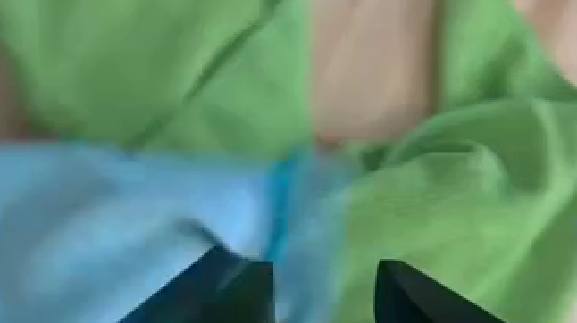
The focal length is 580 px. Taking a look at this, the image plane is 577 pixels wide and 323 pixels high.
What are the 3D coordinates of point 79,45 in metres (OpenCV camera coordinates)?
(-0.087, -0.048, 0.244)

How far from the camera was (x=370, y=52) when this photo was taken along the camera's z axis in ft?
1.095

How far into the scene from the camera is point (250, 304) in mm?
83

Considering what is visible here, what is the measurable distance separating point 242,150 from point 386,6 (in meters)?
0.139

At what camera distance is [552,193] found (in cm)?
29.8

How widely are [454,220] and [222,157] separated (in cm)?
11.1

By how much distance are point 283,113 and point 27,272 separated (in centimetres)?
14.4

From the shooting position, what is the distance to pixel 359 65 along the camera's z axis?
0.330 m

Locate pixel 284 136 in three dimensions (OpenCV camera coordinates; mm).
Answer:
(-2, -12, 279)

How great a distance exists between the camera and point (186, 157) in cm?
25.7

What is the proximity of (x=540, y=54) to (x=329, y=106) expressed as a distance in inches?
5.74

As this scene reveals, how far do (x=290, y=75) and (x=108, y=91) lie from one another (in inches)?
3.32

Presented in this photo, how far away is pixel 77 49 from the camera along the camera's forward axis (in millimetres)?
243

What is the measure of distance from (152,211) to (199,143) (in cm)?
7.5

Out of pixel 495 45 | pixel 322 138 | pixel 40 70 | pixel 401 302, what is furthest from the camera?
pixel 495 45

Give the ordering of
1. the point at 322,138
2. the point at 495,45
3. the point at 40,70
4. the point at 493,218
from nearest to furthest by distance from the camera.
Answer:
the point at 40,70 → the point at 493,218 → the point at 322,138 → the point at 495,45

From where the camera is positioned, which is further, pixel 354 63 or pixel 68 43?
pixel 354 63

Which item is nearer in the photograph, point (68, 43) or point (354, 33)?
point (68, 43)

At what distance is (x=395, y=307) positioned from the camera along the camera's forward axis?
9.5 cm

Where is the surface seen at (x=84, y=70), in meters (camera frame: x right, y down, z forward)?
(-0.085, -0.038, 0.243)

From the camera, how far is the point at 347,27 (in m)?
0.332

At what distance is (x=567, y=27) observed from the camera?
0.396 metres

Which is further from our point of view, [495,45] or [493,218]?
[495,45]
